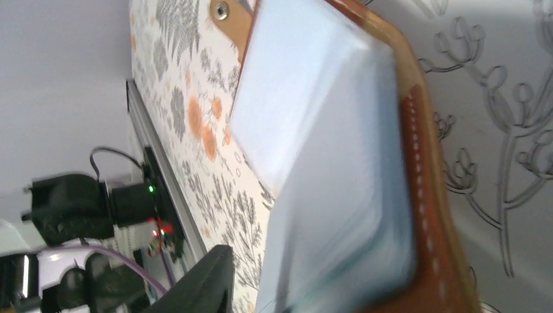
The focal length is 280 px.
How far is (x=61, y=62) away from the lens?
52.0 cm

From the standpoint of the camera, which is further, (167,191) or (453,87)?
(167,191)

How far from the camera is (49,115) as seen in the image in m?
0.569

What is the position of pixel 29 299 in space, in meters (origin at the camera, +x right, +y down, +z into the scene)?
(-0.408, 0.230, 0.456)

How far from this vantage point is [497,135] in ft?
0.243

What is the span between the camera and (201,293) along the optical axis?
6.4cm

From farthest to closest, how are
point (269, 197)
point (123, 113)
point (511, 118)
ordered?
point (123, 113), point (269, 197), point (511, 118)

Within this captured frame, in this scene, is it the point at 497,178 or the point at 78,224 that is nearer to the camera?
the point at 497,178

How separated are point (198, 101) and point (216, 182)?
0.077 m

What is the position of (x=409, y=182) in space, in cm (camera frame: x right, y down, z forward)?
(3.7, 0.7, 7.9)

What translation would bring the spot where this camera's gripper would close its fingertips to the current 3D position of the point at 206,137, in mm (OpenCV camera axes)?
(-67, -54, 160)

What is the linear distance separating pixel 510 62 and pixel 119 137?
754 millimetres

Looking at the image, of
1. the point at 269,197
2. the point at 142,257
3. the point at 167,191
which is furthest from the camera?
the point at 142,257

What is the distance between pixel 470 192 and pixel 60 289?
631mm

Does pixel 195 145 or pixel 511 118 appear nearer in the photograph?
pixel 511 118

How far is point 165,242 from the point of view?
41.2 cm

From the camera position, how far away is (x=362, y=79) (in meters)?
0.086

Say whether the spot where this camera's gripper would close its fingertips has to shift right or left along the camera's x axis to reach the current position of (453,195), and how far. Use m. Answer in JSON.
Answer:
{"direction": "right", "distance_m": 0.052}

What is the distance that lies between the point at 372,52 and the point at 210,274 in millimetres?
78

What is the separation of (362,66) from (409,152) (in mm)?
30

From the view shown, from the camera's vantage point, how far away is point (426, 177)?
79 millimetres

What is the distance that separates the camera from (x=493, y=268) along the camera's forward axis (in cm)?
7.9

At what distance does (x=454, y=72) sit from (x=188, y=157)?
0.276 m

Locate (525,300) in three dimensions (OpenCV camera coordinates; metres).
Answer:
(0.066, 0.038, 0.074)

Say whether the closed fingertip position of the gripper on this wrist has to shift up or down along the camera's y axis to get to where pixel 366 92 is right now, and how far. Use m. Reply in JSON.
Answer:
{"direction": "up", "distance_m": 0.054}

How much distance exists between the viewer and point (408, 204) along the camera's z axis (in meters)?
0.077

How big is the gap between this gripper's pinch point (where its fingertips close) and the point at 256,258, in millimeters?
117
